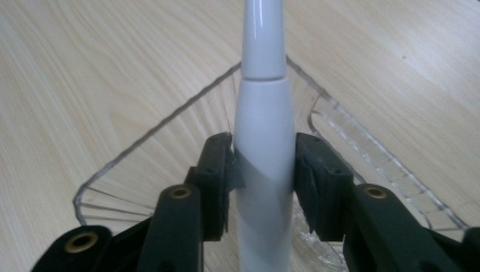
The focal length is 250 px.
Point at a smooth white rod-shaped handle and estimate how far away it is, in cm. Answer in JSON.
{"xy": [264, 65], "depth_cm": 7.7}
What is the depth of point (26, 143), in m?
0.209
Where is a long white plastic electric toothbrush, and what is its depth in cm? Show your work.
Position in the image: (264, 118)
Endpoints: (234, 136), (294, 136)
Apparent size = 294 - 234 = 60 px
Actual size: about 2.1 cm
Distance from the camera = focal length * actual size / apparent size = 250 * 2.1 / 60 = 8.8 cm
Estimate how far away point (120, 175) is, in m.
0.196
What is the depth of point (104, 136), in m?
0.209
